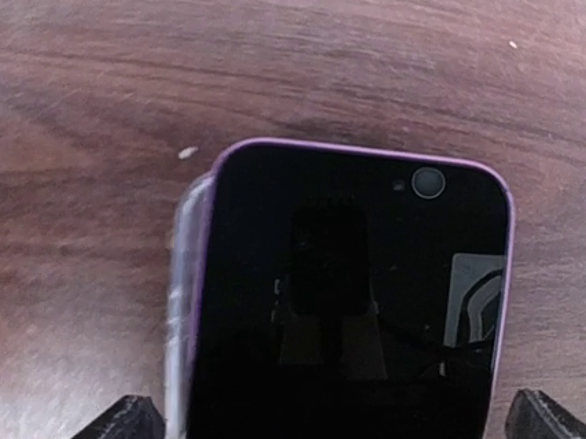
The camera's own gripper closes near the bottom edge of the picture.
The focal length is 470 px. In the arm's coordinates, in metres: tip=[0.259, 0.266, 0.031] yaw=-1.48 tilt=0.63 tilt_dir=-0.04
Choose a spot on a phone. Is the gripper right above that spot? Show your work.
Phone: pixel (339, 277)
Where the gripper would land: (329, 423)
Error right in the picture: about 0.003 m
Error up in the picture: about 0.034 m
Picture right, in the arm's axes = (cos(yaw), sin(yaw)) = (cos(-1.48), sin(-1.48)) = (0.091, -0.996)
Picture up, in the arm's axes = (-sin(yaw), cos(yaw)) = (0.996, 0.091)
Move = error right * picture right + error up * picture up = 0.003 * (0.091, -0.996) + 0.034 * (0.996, 0.091) = (0.034, 0.000) m
New position = tip + move = (0.259, 0.266) + (0.034, 0.000) = (0.293, 0.266) m
Length of the move = sqrt(0.034^2 + 0.000^2) = 0.034 m
Lined up (within 0.02 m)? 0.034 >= 0.02, so no
